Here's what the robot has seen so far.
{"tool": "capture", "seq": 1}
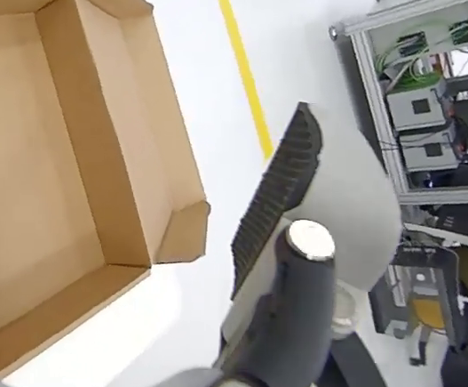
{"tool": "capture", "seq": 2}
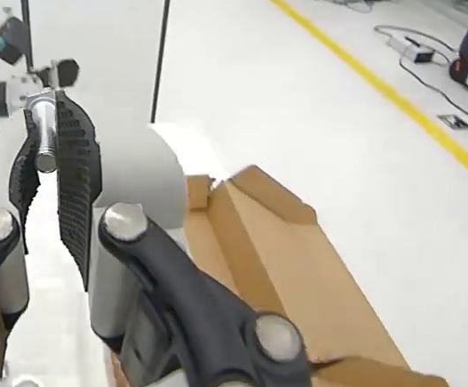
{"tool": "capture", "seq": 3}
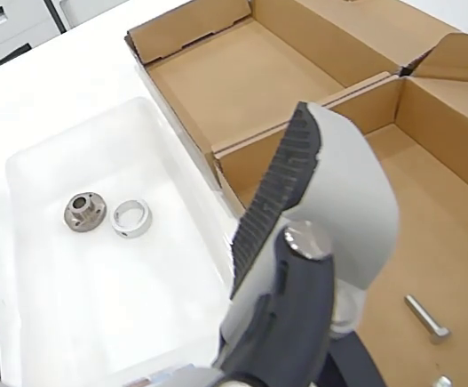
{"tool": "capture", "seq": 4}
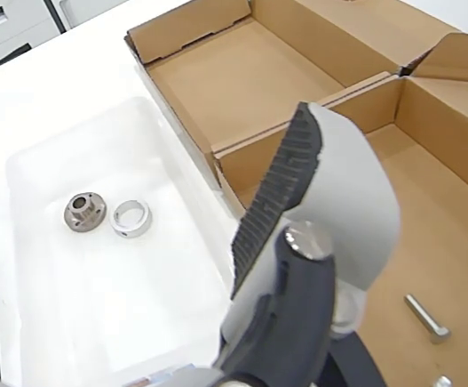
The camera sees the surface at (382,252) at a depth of 0.1 metres.
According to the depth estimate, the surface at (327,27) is 0.6 metres from the camera.
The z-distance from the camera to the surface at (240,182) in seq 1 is 2.0 metres.
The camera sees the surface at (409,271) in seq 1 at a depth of 2.9 metres.
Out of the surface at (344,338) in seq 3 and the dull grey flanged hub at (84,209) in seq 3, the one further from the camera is the dull grey flanged hub at (84,209) in seq 3.
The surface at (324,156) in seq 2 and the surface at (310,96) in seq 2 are 0.5 metres apart.
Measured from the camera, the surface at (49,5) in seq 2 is 0.9 metres away.
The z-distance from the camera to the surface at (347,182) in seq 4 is 0.1 metres.
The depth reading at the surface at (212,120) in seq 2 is 2.2 metres.
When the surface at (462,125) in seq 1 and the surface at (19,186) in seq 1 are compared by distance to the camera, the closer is the surface at (19,186) in seq 1.
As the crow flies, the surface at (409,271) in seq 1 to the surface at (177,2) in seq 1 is 2.0 metres.
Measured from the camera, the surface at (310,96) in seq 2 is 2.5 metres away.
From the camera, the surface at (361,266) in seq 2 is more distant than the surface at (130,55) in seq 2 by 0.6 metres.
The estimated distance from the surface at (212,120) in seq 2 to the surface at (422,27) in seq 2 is 2.0 metres.
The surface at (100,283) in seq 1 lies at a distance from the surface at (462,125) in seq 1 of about 3.3 metres.
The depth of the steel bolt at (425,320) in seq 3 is 0.4 metres.
